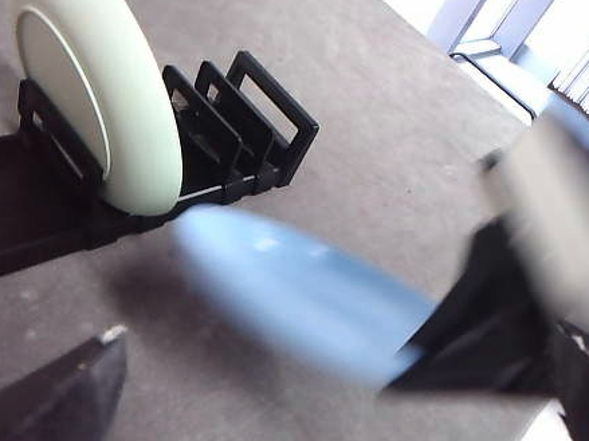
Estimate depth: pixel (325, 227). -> 60.1 centimeters
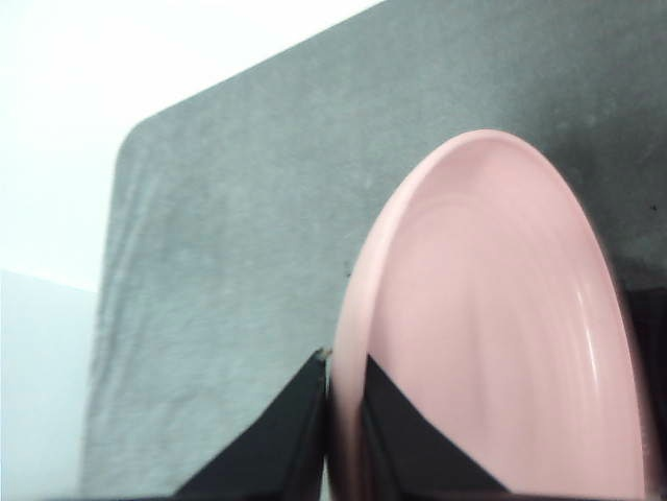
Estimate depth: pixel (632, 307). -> 29.0 centimeters
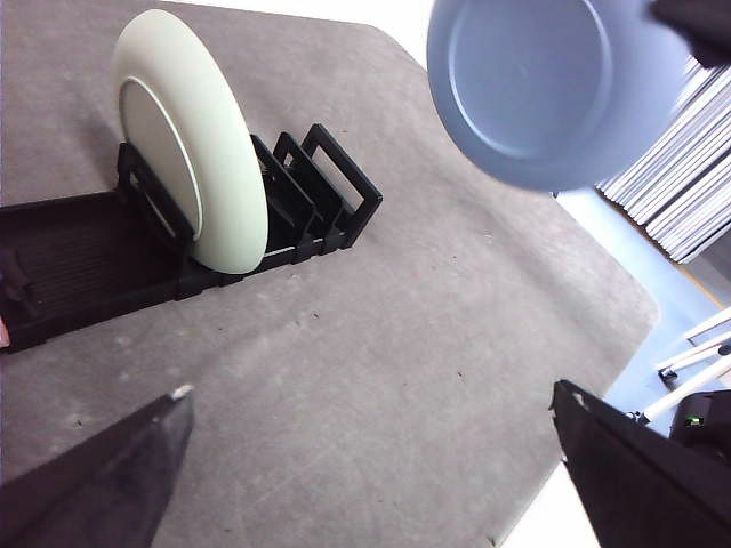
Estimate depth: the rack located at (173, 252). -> 42.2 centimeters
